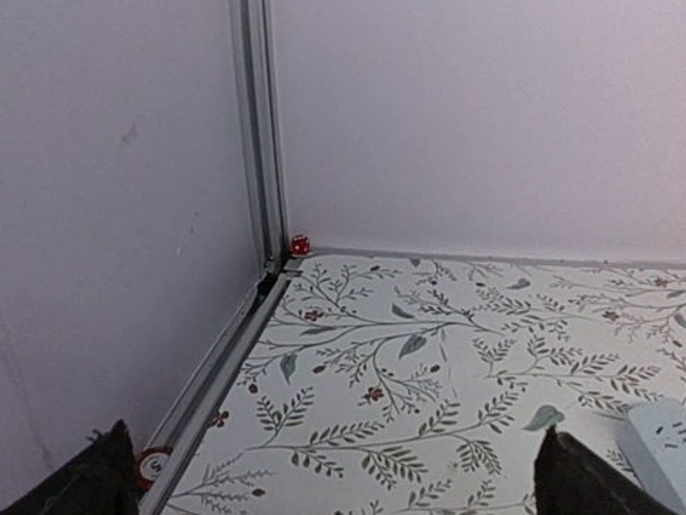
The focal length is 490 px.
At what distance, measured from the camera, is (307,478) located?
0.268 m

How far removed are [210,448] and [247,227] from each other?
0.867ft

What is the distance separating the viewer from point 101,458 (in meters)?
0.088

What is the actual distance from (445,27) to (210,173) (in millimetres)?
258

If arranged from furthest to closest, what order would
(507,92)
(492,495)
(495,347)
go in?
(507,92)
(495,347)
(492,495)

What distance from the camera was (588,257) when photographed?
0.492m

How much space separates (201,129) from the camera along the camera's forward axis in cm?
39.5

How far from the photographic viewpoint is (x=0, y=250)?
0.200 metres

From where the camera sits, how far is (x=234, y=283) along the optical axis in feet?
1.591

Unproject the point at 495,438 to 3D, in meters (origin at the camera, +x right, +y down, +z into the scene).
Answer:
(0.096, 0.116, 0.285)

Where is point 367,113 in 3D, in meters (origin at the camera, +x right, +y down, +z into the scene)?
(0.025, -0.144, 0.471)

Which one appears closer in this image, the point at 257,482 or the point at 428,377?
the point at 257,482

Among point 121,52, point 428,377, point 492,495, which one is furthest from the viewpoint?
point 428,377

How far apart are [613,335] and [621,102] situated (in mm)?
227

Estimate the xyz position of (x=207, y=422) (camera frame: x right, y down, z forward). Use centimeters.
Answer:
(-9.2, 11.5, 31.4)

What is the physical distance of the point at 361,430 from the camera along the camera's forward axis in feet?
0.989

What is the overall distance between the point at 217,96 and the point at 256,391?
0.261 meters

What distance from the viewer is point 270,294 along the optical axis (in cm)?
47.3

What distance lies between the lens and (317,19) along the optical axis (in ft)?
1.427

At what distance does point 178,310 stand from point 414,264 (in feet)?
0.755

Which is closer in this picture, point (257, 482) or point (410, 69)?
point (257, 482)

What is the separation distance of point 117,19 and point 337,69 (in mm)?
242

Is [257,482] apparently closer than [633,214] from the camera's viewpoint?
Yes
